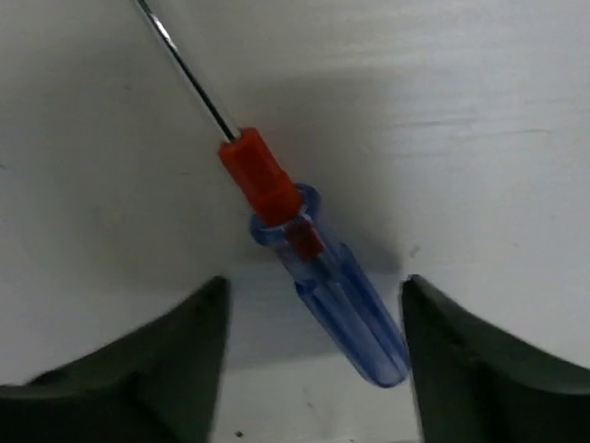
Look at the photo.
Distance from the thin shaft at 157,21 to the blue-handled screwdriver at 339,308, in cm? Just the number.
=> 8.8
Find the distance between the thin shaft at 157,21 and the camera. I need it in cm. Just the number.
=> 10.5
Pixel 331,346 — depth, in cm? Just the number.
=> 17.0
Tell me: pixel 156,116 or the blue-handled screwdriver at 339,308, which is nearer the camera?
=> pixel 156,116
